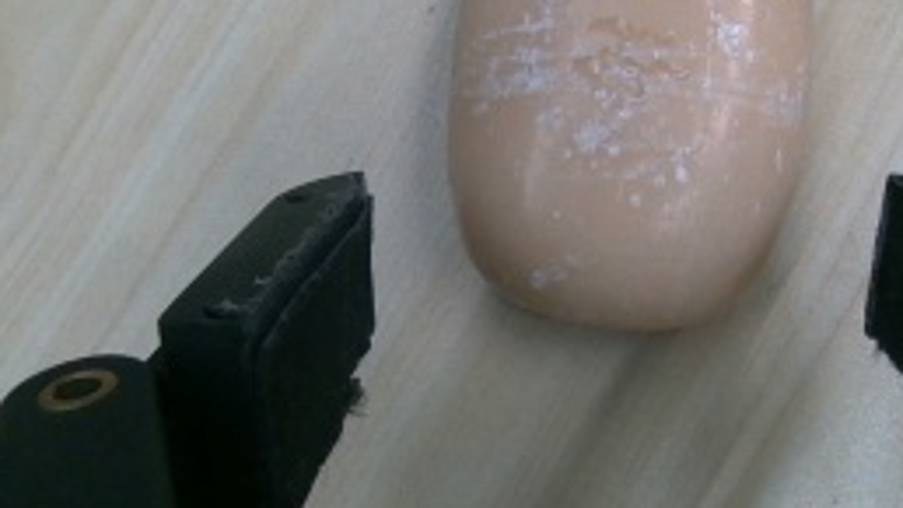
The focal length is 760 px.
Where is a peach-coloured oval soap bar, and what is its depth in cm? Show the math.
Position in the image: (624, 113)
Edge pixels: (458, 50), (803, 76)
Size in the image = √((803 − 458)² + (76 − 50)²) = 346 px
True size ≈ 5.4 cm
Distance from the camera = focal length × true size ÷ size in the image = 760 × 5.4 ÷ 346 = 11.9 cm
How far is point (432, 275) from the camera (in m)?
0.136
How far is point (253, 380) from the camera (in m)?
0.065
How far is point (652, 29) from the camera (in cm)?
11.5
